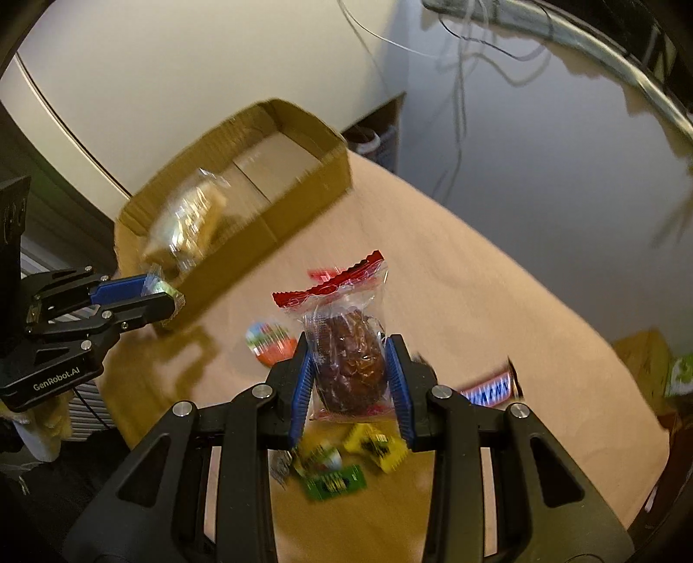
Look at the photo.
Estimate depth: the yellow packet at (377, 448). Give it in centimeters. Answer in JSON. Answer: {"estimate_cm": 17.4}
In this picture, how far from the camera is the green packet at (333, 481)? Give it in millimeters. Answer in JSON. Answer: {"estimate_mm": 167}
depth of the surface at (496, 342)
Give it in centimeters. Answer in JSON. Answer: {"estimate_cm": 20.1}
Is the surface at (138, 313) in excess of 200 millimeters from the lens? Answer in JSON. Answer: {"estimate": false}
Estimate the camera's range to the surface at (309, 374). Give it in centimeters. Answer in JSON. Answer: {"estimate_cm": 9.6}
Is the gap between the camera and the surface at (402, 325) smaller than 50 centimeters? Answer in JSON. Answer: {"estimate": true}
